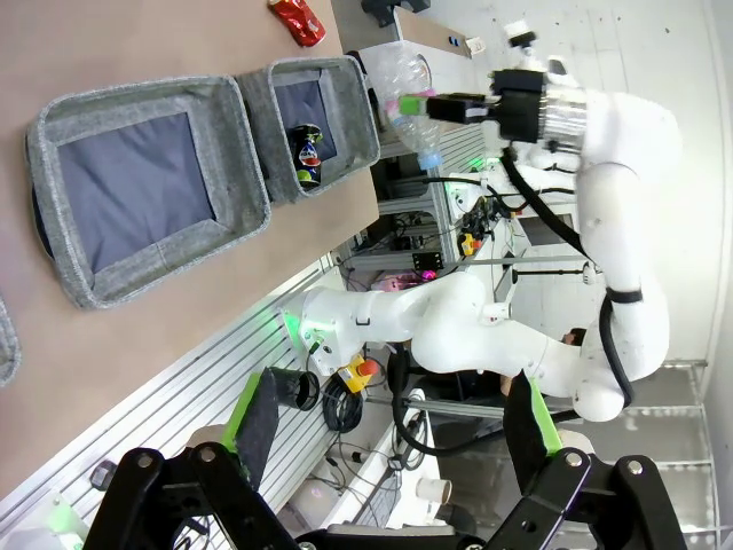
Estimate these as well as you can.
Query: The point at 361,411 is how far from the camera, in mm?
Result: About 1140 millimetres from the camera.
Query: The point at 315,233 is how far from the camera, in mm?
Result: About 782 millimetres from the camera.
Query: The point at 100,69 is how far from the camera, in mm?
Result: About 389 millimetres from the camera.
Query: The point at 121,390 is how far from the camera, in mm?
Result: About 438 millimetres from the camera.
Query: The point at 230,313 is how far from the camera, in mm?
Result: About 600 millimetres from the camera.
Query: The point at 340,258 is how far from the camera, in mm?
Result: About 2292 millimetres from the camera.
